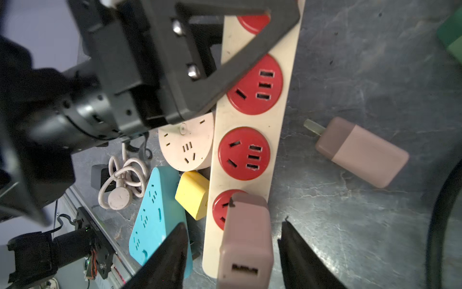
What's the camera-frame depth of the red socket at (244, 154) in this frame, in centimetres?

The z-distance from the camera to the red socket at (244, 154) is 10.8 centimetres.

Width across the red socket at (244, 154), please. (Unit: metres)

The span of the red socket at (244, 154) from edge to edge is 0.034 metres.

